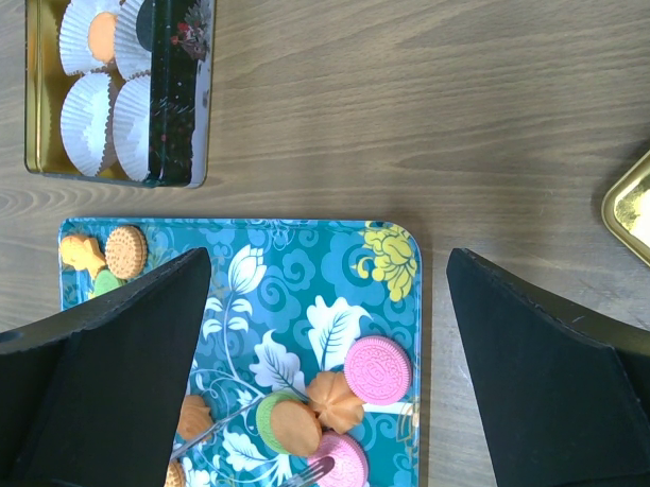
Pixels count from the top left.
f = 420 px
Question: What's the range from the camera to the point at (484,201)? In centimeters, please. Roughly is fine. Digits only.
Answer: 24

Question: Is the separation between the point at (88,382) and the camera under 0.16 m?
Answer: yes

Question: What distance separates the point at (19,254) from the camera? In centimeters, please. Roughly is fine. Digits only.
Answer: 49

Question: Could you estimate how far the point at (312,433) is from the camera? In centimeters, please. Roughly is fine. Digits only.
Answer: 28

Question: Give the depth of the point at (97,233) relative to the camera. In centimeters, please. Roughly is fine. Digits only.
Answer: 41

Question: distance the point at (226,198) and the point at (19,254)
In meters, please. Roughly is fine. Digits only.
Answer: 0.34

